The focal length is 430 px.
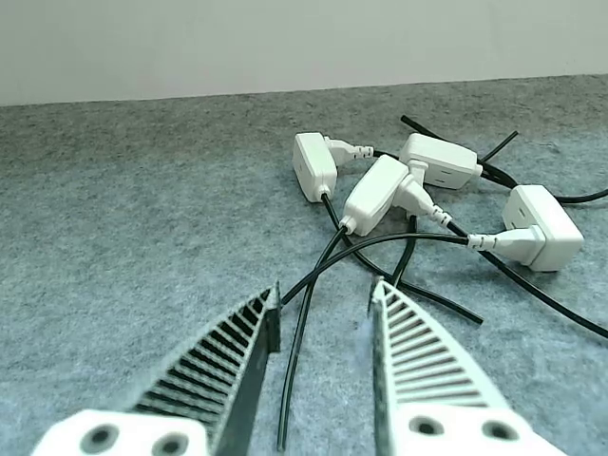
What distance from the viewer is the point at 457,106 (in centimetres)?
43.1

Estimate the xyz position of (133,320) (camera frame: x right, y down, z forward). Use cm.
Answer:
(-10.1, 5.3, 25.4)

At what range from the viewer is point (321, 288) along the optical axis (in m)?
0.27

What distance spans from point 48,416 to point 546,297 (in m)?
0.27

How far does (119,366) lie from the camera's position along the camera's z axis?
0.760 ft

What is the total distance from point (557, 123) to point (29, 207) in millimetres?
460

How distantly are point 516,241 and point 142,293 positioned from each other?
9.05 inches

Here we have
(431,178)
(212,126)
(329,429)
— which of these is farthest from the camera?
(212,126)

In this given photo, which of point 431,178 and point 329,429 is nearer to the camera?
point 329,429

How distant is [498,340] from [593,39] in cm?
39.0

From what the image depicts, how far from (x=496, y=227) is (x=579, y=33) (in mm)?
292

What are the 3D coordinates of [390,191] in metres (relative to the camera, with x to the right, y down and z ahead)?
(0.057, -0.026, 0.283)

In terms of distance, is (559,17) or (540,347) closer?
(540,347)

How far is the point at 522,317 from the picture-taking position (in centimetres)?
23.8

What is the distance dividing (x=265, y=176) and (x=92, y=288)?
0.515ft

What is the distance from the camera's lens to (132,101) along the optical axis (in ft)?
1.60

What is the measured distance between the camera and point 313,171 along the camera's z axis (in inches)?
12.14

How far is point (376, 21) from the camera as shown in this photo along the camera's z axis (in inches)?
16.64

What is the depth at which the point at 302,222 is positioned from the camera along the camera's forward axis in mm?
312

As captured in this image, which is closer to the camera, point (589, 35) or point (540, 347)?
point (540, 347)

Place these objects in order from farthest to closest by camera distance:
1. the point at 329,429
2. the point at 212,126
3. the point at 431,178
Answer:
1. the point at 212,126
2. the point at 431,178
3. the point at 329,429

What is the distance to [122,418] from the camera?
77 millimetres

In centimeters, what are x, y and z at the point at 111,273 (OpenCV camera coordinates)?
(-12.8, 2.8, 28.5)
